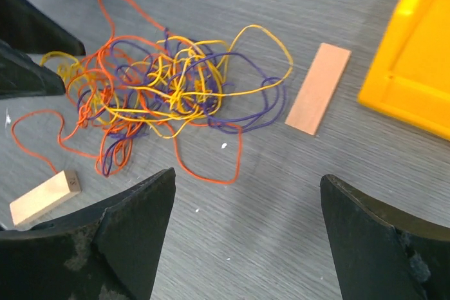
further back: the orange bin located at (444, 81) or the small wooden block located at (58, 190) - the small wooden block
